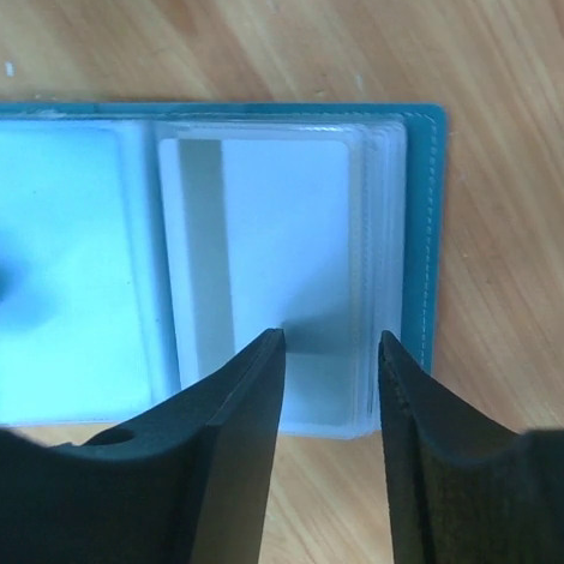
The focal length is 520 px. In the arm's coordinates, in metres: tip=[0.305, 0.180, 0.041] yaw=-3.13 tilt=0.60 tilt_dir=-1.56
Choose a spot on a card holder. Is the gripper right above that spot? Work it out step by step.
Card holder: at (142, 231)
Going straight down, the gripper lands at: (328, 337)
Error right in the image ≈ -0.054 m
Error up in the image ≈ 0.031 m
Image right, in the arm's axes = (cos(yaw), sin(yaw)) = (cos(-3.13), sin(-3.13)) = (-1.000, -0.012)
Image up, in the arm's axes = (-sin(yaw), cos(yaw)) = (0.012, -1.000)
Move = error right × image right + error up × image up = -0.054 × (-1.000, -0.012) + 0.031 × (0.012, -1.000) = (0.054, -0.030) m
Target = tip + move = (0.305, 0.180) + (0.054, -0.030) = (0.359, 0.150) m
Distance to move = √(0.054² + (-0.030)²) = 0.062 m
Lined up (within 0.02 m)? 0.062 ≥ 0.02, so no
